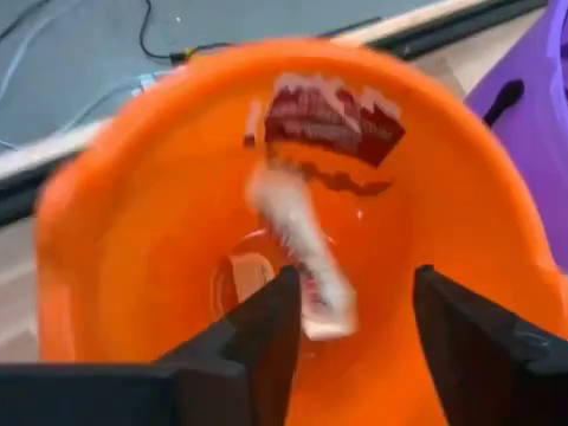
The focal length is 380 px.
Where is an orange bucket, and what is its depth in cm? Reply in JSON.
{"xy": [148, 223], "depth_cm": 14.5}
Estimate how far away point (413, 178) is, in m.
0.185
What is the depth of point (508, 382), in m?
0.061
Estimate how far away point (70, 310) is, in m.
0.101
